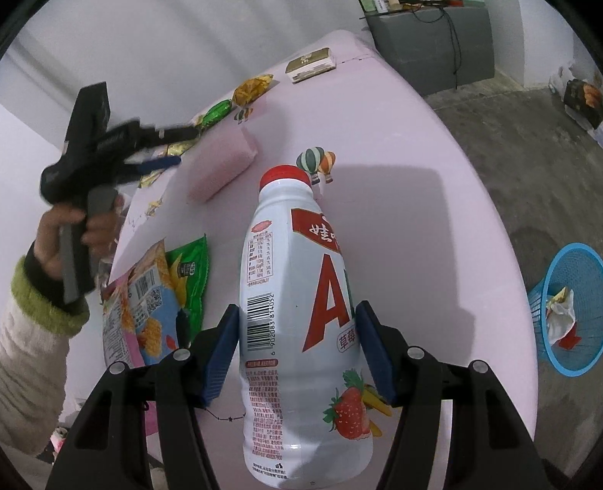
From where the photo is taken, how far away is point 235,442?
135 millimetres

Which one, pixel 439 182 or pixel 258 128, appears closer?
pixel 439 182

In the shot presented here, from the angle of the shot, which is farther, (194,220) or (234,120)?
(234,120)

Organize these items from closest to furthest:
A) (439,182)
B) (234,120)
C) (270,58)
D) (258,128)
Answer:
(439,182)
(258,128)
(234,120)
(270,58)

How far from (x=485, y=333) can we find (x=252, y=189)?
235 millimetres

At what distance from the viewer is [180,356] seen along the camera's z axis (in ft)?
0.226

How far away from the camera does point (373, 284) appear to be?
0.143 meters

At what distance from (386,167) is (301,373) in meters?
0.160

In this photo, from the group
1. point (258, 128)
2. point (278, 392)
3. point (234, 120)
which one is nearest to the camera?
point (278, 392)

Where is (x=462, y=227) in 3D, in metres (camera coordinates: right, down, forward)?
(0.106, -0.012, 0.129)

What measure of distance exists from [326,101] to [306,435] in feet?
1.012

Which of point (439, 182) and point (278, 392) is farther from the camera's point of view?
point (439, 182)

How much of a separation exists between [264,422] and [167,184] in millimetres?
417

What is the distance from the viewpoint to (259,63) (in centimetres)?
75.0

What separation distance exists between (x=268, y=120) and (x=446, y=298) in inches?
11.54

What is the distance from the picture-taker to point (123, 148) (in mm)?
140

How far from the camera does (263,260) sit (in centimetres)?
11.6

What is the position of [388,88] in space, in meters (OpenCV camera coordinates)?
(0.101, -0.181, 0.216)

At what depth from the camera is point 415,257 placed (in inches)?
5.39

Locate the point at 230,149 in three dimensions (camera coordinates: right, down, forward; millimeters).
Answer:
(-83, -113, 253)

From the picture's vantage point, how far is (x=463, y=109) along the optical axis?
0.665 meters

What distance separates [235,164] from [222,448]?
28.5 cm

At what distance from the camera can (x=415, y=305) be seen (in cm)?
12.5
